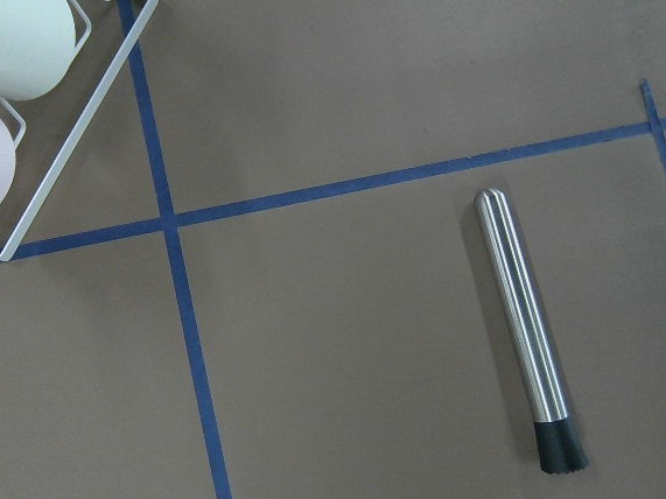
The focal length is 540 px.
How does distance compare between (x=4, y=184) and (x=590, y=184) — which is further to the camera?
(x=590, y=184)

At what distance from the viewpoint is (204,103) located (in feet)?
1.327

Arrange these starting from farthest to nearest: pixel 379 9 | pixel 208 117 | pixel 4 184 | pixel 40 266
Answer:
pixel 379 9, pixel 208 117, pixel 40 266, pixel 4 184

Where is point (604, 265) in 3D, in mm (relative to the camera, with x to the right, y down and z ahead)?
(213, 12, 429)

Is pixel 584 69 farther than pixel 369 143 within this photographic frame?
Yes

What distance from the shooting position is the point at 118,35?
40.2 cm

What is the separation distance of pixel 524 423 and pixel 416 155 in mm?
216

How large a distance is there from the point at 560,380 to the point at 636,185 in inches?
6.82

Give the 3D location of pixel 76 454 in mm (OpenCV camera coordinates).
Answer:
(-171, 136, 357)

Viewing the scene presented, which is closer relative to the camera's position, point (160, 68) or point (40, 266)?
point (40, 266)

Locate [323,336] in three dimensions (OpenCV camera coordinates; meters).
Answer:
(-0.007, 0.063, 0.391)

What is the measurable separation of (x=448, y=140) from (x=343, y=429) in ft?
0.763

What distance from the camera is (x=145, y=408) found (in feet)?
1.203

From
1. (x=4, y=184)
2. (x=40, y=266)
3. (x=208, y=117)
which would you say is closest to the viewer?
(x=4, y=184)

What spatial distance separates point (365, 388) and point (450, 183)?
0.169m

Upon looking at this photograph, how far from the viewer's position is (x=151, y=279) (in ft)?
1.248

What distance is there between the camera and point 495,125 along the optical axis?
43.4cm

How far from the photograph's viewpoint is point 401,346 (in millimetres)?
397

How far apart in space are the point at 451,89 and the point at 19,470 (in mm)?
414

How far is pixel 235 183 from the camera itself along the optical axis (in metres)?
0.399

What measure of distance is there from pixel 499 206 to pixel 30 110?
0.348m

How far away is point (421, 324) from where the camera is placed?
0.401 m

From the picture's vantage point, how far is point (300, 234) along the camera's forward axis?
1.311 ft
